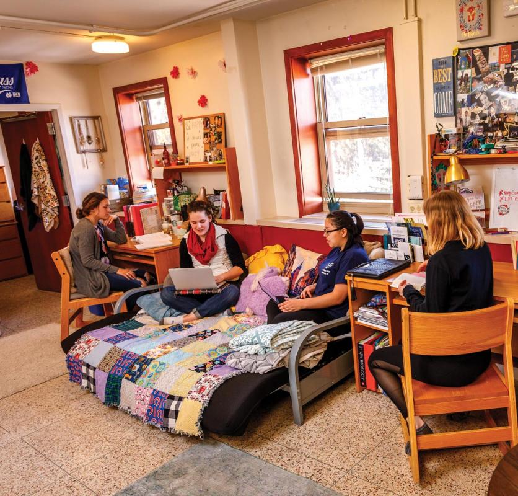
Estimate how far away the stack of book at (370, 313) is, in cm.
310.4
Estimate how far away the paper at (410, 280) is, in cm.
290.6
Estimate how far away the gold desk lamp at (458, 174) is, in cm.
313.1
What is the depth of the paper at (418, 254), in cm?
326.0
